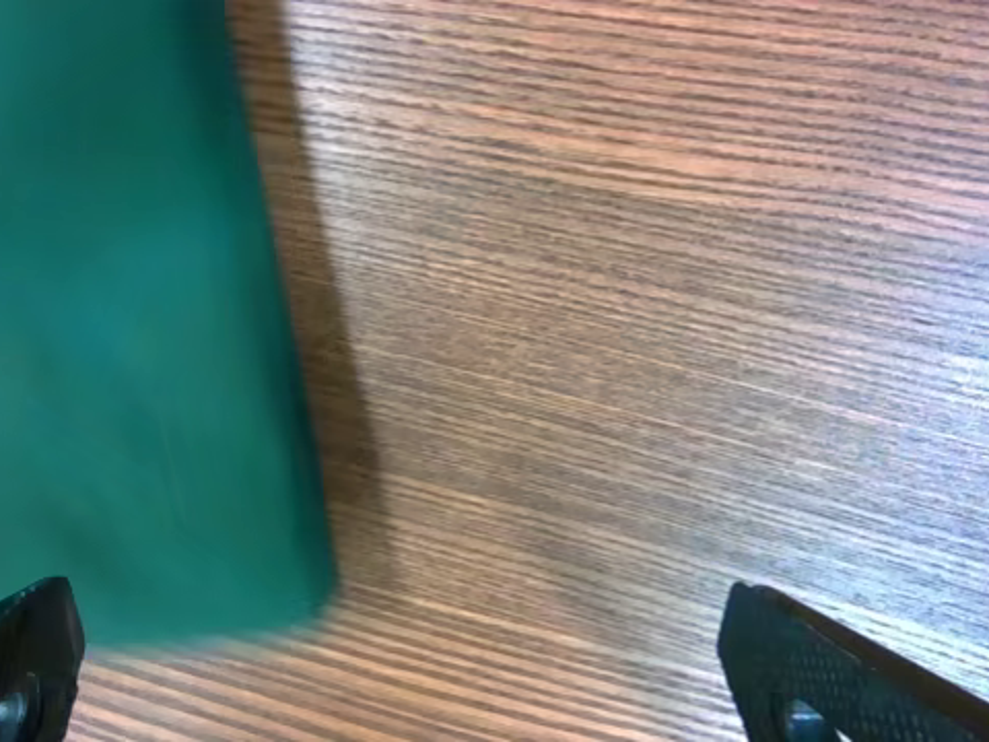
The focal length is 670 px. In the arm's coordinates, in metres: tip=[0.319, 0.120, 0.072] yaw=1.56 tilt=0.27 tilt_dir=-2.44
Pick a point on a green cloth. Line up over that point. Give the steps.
Green cloth: at (36, 419)
Going straight down, the gripper lands at: (475, 430)
Gap right in the image ≈ -0.126 m
Gap up in the image ≈ -0.002 m
Image right, in the arm's axes = (cos(yaw), sin(yaw)) = (cos(1.56), sin(1.56)) = (0.011, 1.000)
Image up, in the arm's axes = (-sin(yaw), cos(yaw)) = (-1.000, 0.011)
Move = gap right × image right + gap up × image up = -0.126 × (0.011, 1.000) + (-0.002) × (-1.000, 0.011) = (0.001, -0.126) m
Target = tip + move = (0.319, 0.120) + (0.001, -0.126) = (0.320, -0.006) m
Distance to move = √(0.001² + (-0.126)²) = 0.126 m
Lined up before moving (within 0.02 m)? 0.126 ≥ 0.02, so no
